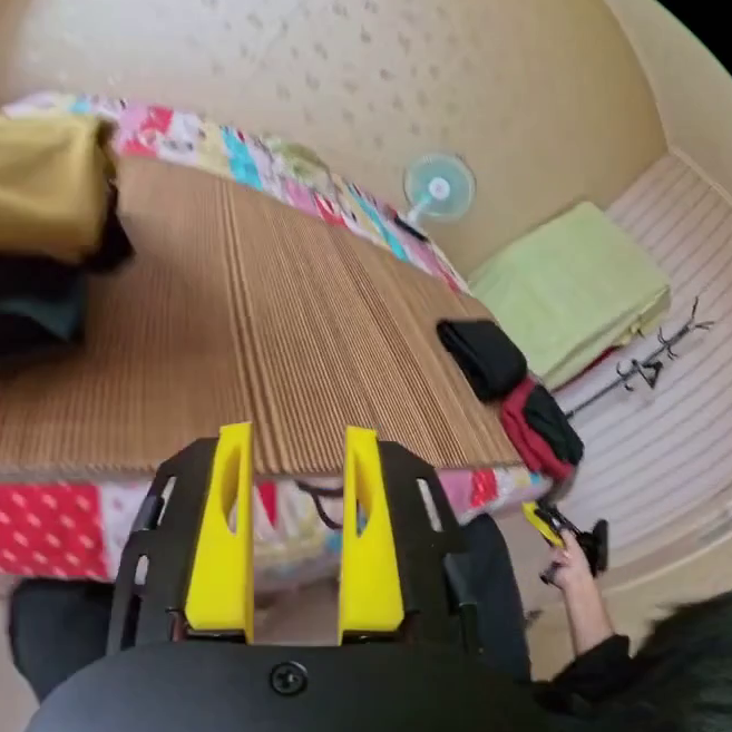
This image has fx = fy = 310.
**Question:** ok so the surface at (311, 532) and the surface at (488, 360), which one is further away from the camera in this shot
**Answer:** surface at (488, 360)

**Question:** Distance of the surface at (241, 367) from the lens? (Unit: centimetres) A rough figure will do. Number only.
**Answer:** 41

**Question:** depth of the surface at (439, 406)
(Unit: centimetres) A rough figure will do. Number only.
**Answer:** 68

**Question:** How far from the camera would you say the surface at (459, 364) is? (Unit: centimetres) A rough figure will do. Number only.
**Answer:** 89

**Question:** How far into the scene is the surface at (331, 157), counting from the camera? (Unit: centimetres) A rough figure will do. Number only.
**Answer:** 159

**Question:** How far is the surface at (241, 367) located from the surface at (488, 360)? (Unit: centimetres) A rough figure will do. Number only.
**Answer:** 72

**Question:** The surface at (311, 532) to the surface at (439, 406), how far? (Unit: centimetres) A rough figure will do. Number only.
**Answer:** 42

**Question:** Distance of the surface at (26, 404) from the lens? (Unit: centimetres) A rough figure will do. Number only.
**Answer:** 20

